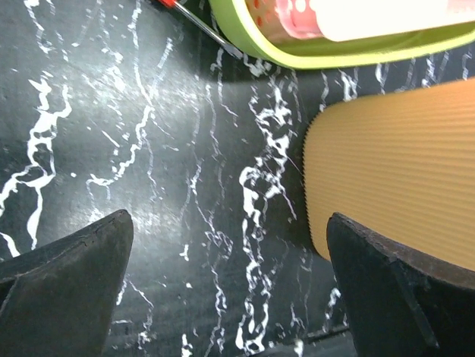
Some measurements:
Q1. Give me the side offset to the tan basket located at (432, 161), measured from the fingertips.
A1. 14.4 centimeters to the right

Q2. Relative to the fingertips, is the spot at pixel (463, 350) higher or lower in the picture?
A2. lower

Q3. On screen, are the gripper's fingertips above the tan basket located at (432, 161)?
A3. no

